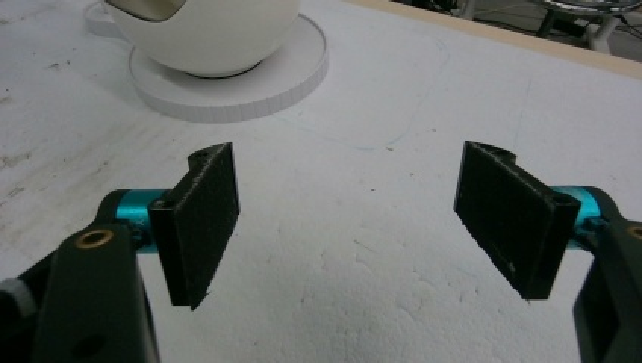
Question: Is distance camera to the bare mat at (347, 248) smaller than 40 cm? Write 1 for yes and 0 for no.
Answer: 1

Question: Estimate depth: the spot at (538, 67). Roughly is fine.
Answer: From the lens, the spot at (538, 67) is about 29 cm away.

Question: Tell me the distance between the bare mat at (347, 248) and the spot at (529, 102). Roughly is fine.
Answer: Taking depth into account, the bare mat at (347, 248) and the spot at (529, 102) are 20 cm apart.

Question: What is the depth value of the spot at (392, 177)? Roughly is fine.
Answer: The distance between the lens and the spot at (392, 177) is 21 cm.

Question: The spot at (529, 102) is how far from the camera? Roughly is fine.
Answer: The distance between the lens and the spot at (529, 102) is 26 cm.

